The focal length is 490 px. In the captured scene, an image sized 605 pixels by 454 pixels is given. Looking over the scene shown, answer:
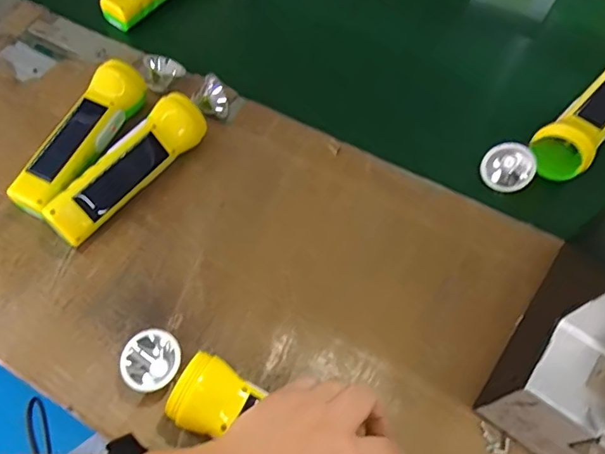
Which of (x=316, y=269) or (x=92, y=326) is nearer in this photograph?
(x=92, y=326)

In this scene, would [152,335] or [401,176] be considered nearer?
[152,335]

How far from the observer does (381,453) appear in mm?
315

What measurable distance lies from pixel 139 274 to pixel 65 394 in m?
0.109

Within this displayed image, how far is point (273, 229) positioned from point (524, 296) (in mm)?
215

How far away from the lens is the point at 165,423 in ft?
1.154

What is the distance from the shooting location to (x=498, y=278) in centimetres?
44.3

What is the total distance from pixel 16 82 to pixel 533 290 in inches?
21.23

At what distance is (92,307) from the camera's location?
1.275 feet

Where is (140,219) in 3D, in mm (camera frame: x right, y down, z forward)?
(-145, -7, 429)

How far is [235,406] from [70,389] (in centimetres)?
13.3

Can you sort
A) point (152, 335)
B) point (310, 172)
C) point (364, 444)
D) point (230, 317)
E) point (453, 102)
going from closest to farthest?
1. point (364, 444)
2. point (152, 335)
3. point (230, 317)
4. point (310, 172)
5. point (453, 102)

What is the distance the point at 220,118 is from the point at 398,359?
290mm

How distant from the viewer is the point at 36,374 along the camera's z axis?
0.355 metres

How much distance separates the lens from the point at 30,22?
0.551 metres

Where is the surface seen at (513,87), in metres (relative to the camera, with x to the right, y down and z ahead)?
(0.349, -0.234, 0.890)

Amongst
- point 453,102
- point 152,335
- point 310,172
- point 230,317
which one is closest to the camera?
point 152,335

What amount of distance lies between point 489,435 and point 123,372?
0.885 feet

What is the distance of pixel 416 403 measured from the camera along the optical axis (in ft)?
1.272

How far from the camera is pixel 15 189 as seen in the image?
0.403 meters

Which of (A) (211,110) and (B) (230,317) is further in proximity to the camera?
(A) (211,110)

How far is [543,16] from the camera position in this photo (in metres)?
0.851

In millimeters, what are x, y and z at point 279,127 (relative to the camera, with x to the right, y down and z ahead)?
(-25, -101, 508)
